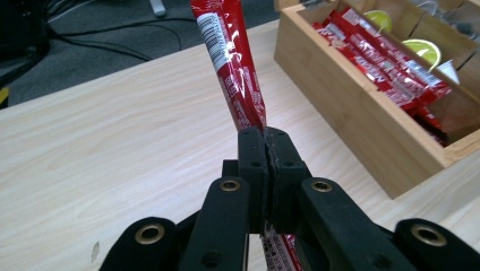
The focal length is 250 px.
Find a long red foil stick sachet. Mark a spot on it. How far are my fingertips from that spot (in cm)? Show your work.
Where the fingertips would meet: at (261, 151), depth ~ 11.4 cm
Long red foil stick sachet: at (233, 68), depth ~ 11.8 cm
Ahead = object depth - fingertip depth = 11.8 - 11.4 = 0.4 cm
Right of the fingertips ~ -1.3 cm
Down from the fingertips ~ -4.0 cm
Distance = sqrt(ahead**2 + right**2 + down**2) = sqrt(0.4**2 + (-1.3)**2 + (-4.0)**2) = 4.2 cm
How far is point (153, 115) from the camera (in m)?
0.30
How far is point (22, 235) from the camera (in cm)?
22.5
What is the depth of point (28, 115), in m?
0.30
